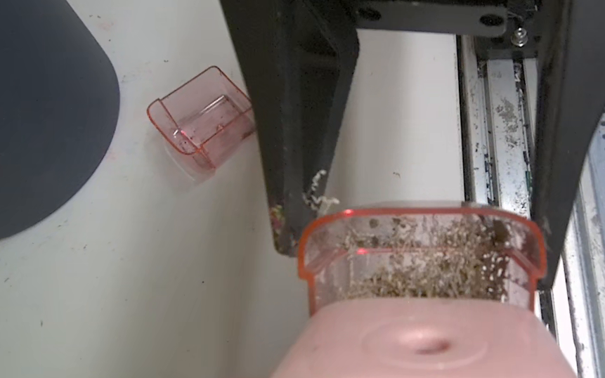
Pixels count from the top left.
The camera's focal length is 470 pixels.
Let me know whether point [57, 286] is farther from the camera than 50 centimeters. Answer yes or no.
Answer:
No
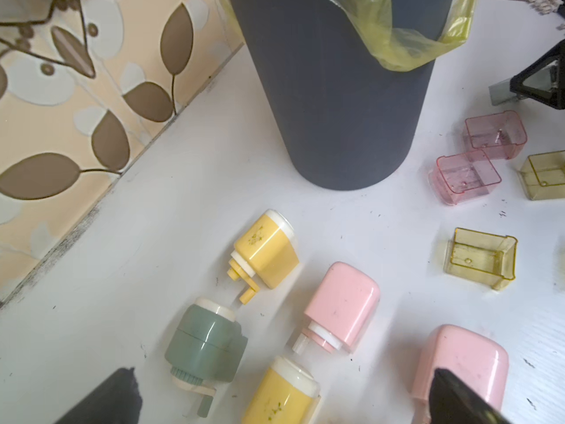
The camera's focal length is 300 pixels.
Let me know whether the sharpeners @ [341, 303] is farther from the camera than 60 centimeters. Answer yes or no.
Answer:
No
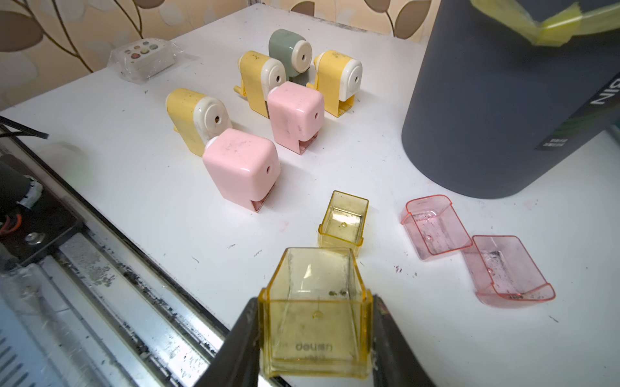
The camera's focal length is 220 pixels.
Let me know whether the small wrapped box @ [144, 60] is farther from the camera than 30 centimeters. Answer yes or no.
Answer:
Yes
